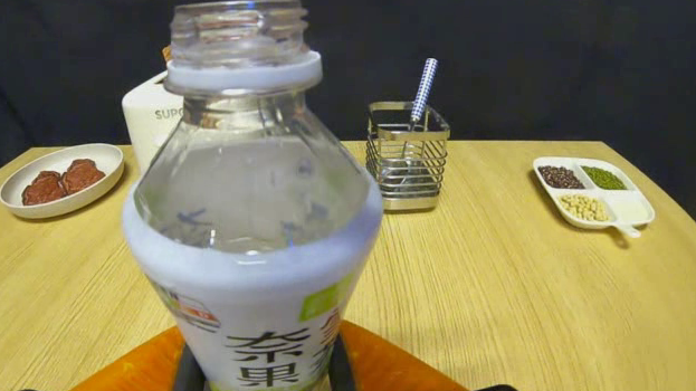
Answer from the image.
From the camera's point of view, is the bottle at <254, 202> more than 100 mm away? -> no
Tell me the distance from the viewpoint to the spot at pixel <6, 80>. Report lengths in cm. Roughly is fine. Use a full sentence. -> The z-distance from the camera to the spot at pixel <6, 80> is 52 cm.
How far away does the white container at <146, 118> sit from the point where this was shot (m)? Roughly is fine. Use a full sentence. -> The camera sees the white container at <146, 118> at a depth of 0.25 m.
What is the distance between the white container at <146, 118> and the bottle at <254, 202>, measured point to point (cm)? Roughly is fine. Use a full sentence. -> Going straight from the white container at <146, 118> to the bottle at <254, 202> covers 24 cm.
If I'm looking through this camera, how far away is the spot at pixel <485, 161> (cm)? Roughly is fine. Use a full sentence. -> Seen from the camera, the spot at pixel <485, 161> lies at a depth of 47 cm.
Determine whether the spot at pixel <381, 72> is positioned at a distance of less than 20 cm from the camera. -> no
